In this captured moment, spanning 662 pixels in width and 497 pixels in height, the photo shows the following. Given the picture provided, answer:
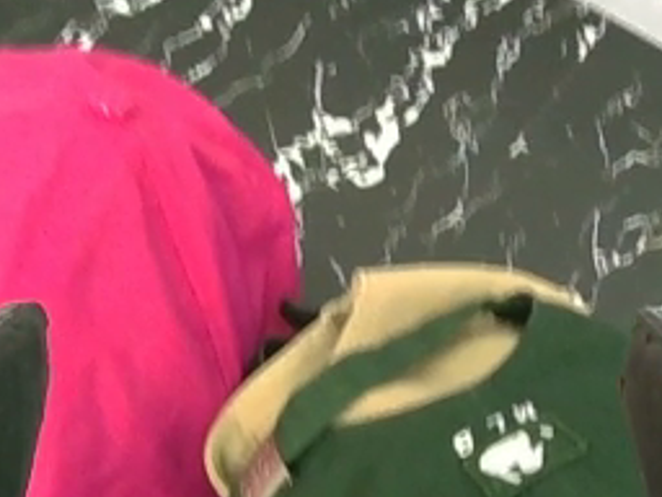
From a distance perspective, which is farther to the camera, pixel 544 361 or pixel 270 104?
pixel 270 104

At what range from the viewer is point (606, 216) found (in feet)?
1.996

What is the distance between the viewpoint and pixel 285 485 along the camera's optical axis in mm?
301

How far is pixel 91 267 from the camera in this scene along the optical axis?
301 mm

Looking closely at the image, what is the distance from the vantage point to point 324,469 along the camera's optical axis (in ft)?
0.969

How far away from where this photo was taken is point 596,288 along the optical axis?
23.04 inches

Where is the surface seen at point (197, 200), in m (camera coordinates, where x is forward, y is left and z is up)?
(0.323, 0.042, 0.015)

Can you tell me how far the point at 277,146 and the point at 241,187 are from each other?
0.867 ft

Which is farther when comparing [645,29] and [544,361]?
[645,29]

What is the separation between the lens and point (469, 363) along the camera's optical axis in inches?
12.22

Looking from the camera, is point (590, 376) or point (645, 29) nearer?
point (590, 376)

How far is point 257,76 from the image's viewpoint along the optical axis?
2.080ft

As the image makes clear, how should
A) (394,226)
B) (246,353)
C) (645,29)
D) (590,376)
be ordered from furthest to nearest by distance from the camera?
(645,29) → (394,226) → (246,353) → (590,376)

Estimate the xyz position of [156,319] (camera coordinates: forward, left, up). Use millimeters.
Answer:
(311, 53, -21)

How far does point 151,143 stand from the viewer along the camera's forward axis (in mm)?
318

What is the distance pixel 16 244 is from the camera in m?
0.295

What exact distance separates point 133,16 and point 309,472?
427 millimetres

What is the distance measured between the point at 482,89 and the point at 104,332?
399 mm

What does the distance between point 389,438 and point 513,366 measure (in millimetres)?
44

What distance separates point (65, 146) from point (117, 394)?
7.7cm

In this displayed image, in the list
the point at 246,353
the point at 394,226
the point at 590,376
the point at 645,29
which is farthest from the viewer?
the point at 645,29

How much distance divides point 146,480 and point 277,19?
1.300ft

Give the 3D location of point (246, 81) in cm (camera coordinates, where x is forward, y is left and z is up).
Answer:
(63.2, 5.3, 10.5)
